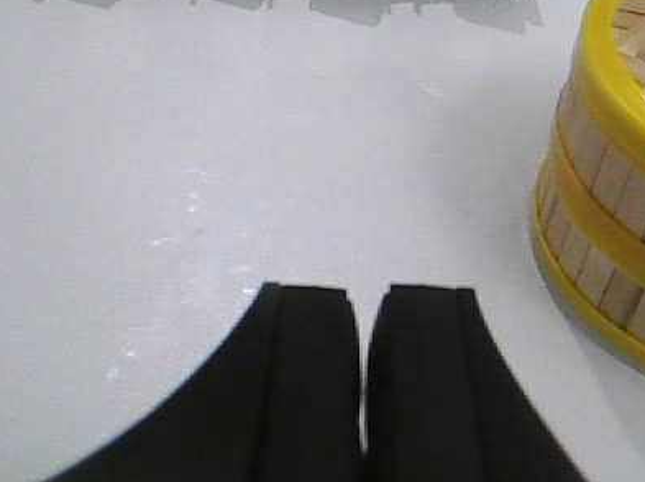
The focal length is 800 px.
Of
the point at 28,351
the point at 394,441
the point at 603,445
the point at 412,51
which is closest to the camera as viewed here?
the point at 394,441

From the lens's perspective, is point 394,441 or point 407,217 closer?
point 394,441

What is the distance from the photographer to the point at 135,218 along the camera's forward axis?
1.611 ft

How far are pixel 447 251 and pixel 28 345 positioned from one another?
234 mm

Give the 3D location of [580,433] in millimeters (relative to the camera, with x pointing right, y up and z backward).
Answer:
(128, -95, -405)

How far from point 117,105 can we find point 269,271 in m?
0.18

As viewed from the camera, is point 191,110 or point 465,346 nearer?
point 465,346

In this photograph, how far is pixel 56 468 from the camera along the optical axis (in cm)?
39.0

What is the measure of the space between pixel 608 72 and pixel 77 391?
30.1cm

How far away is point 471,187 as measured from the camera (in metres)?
0.52

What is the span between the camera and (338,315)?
0.11 metres

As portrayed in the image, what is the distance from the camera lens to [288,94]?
0.57 meters

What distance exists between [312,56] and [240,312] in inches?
9.33

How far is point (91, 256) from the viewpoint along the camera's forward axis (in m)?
0.47

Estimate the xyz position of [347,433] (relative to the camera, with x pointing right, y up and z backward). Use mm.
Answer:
(3, -20, -86)

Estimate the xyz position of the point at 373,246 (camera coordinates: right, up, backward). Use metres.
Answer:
(0.030, -0.003, -0.481)

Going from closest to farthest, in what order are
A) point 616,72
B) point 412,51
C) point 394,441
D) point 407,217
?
point 394,441, point 616,72, point 407,217, point 412,51

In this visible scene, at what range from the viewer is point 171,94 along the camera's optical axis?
568mm

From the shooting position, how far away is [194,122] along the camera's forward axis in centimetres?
55.0

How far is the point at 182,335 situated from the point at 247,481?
369mm

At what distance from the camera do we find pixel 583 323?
44.7 cm

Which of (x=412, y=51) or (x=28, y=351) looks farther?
(x=412, y=51)

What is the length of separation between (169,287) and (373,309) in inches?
4.48
